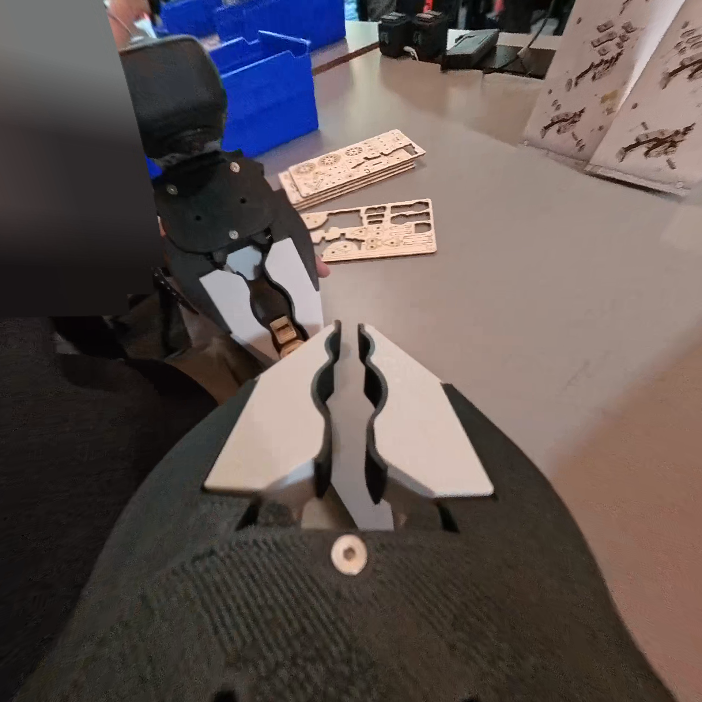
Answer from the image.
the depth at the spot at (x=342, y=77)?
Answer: 63.0 centimeters
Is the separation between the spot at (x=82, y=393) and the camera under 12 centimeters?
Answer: No
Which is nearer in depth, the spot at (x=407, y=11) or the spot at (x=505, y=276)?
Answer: The spot at (x=505, y=276)
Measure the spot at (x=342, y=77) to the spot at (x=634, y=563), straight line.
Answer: 85.8 centimeters
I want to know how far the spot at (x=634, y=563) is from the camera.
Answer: 14.1 centimeters
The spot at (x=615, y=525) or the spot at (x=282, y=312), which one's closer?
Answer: The spot at (x=615, y=525)
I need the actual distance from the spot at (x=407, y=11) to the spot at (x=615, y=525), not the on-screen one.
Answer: 92.0 centimeters
